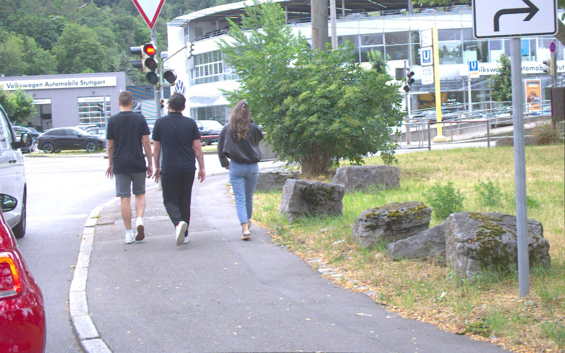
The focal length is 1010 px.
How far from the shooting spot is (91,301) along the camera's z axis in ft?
28.6

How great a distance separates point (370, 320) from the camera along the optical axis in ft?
24.4

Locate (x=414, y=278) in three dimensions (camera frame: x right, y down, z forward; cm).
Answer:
(118, 92, 885)

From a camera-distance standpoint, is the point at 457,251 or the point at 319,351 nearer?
the point at 319,351

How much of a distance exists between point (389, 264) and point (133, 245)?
3.74m

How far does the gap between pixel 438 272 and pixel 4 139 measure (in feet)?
17.6

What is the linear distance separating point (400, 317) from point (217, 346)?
1.54 m

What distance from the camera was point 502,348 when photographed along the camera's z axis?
21.3 ft

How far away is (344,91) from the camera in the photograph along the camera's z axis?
63.1 ft

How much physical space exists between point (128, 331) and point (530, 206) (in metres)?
7.38

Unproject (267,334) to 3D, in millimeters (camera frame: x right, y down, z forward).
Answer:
(-96, 1135, 7139)

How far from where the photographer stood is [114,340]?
7.19 metres

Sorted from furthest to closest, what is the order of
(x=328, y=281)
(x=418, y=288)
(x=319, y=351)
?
(x=328, y=281)
(x=418, y=288)
(x=319, y=351)

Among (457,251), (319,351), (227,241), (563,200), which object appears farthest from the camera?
(563,200)

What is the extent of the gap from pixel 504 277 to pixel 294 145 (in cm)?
1228

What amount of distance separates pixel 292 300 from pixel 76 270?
133 inches

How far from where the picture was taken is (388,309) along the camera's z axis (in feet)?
26.0

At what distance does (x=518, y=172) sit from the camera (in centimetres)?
1959

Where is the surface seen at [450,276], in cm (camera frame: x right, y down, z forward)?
(148, 89, 878)

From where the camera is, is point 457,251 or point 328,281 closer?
point 457,251

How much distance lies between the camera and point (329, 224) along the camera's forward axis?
1210 cm

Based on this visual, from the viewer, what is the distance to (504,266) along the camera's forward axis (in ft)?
24.7

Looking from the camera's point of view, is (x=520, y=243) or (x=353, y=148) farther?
(x=353, y=148)
